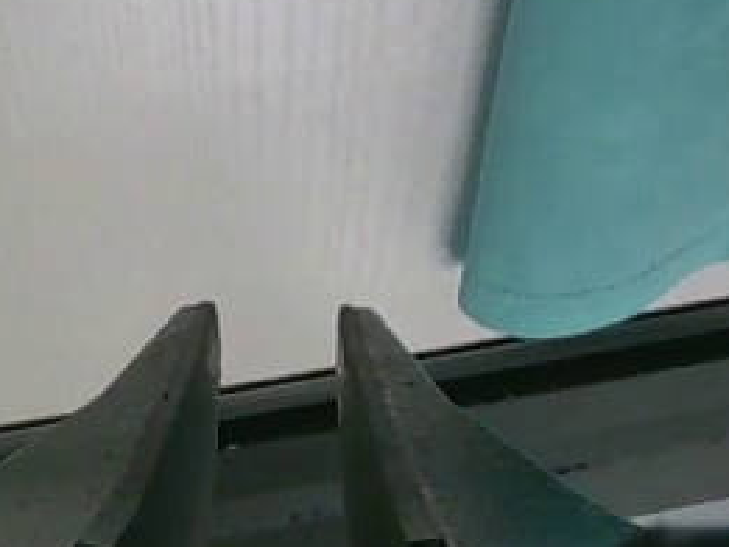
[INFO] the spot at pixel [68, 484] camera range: 8.5 centimeters
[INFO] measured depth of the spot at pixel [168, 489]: 10.7 centimeters
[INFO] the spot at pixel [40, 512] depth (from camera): 7.9 centimeters
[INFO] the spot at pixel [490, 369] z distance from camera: 36.1 centimeters
